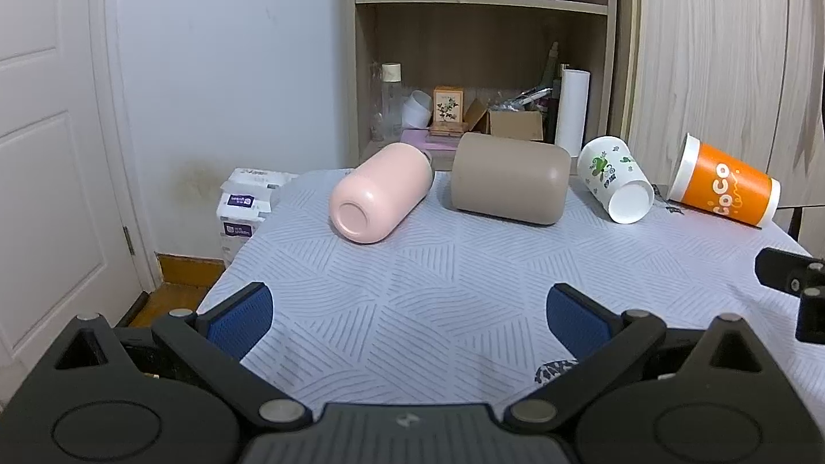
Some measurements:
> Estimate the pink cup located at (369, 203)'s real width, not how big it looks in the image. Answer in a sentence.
It measures about 6 cm.
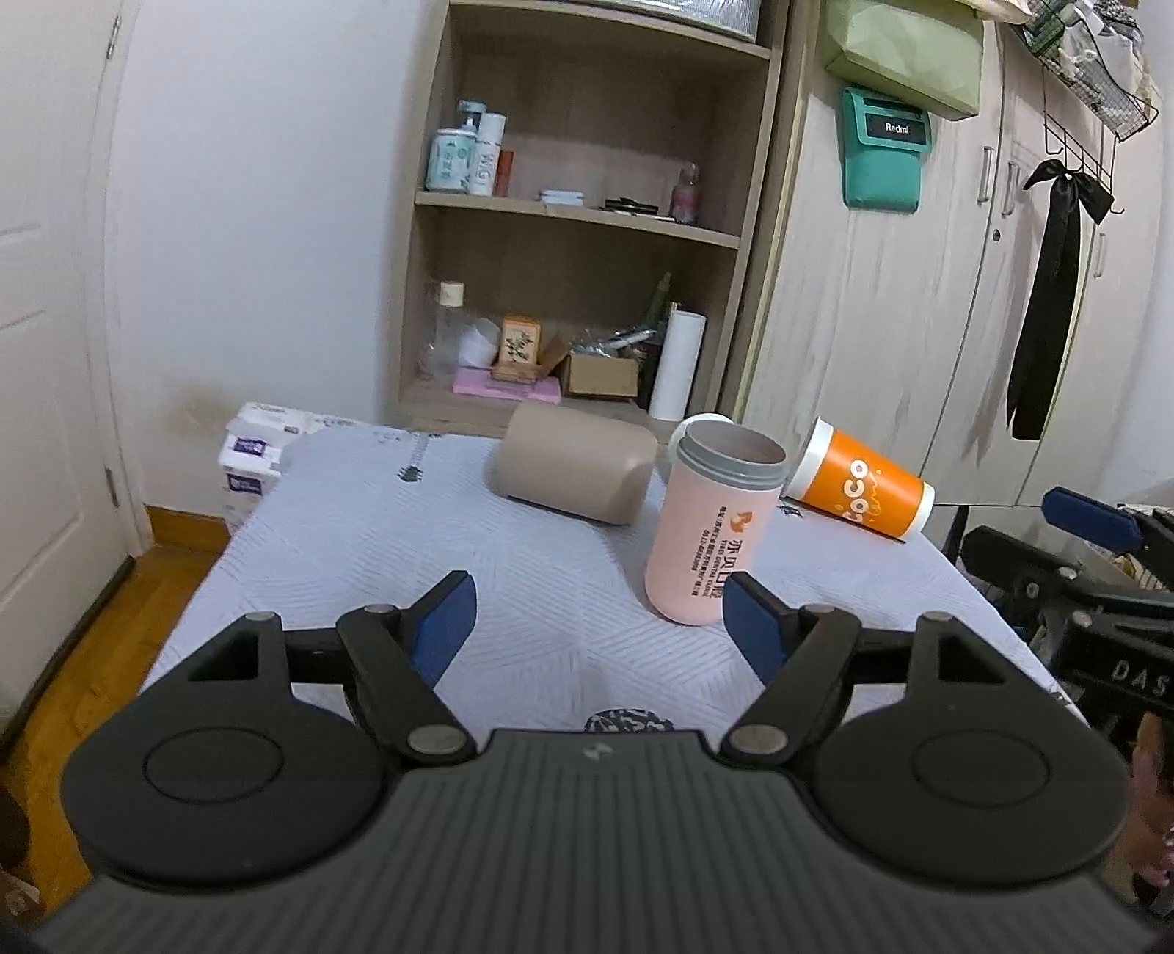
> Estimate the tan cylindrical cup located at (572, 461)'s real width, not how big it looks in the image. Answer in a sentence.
It measures about 7 cm.
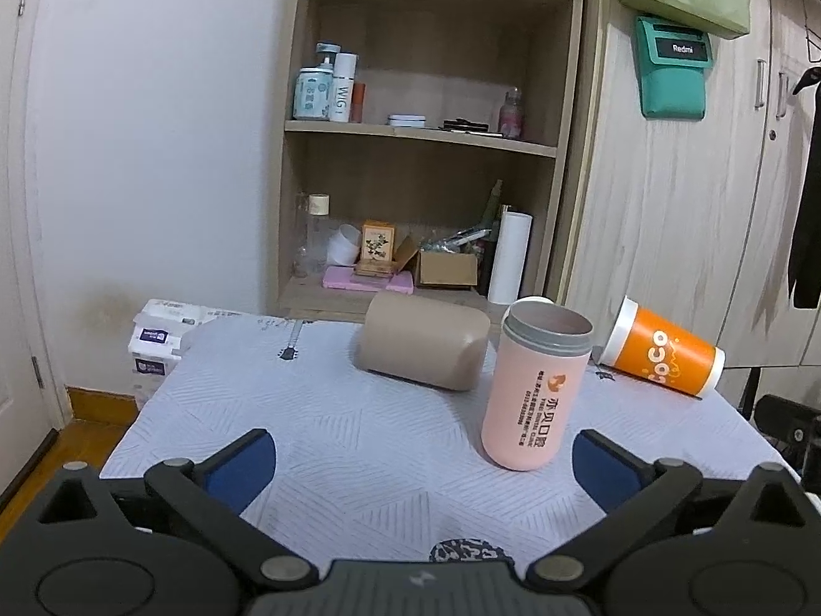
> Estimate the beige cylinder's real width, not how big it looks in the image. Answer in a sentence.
It measures about 7 cm.
